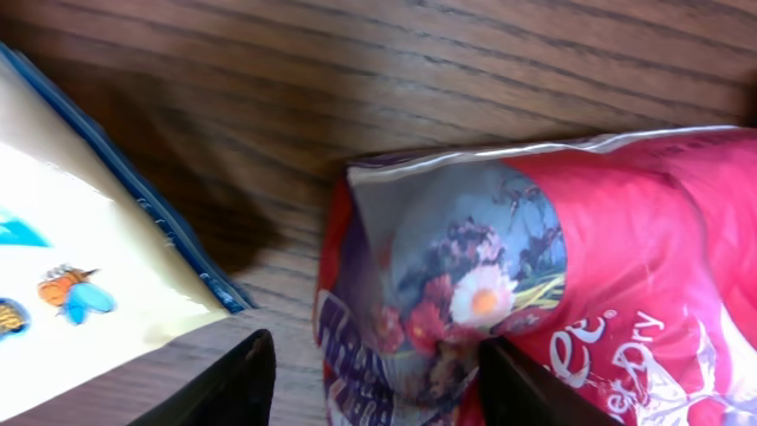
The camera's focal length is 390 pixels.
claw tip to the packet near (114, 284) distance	7.3 cm
